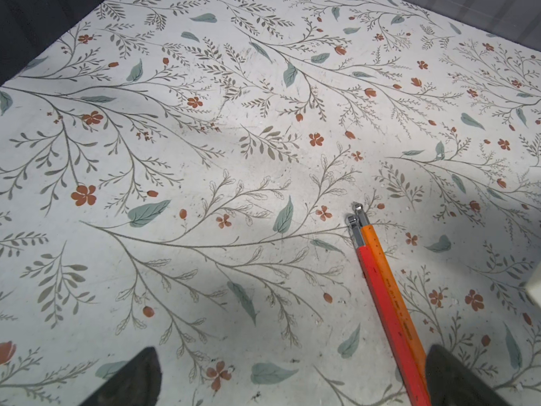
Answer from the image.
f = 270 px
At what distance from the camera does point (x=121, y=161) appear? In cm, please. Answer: 24.5
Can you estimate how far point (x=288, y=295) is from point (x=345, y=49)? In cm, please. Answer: 30.8
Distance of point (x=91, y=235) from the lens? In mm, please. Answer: 214
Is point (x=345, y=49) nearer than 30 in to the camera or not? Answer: yes
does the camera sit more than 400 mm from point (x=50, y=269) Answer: no
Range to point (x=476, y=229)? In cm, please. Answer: 24.8
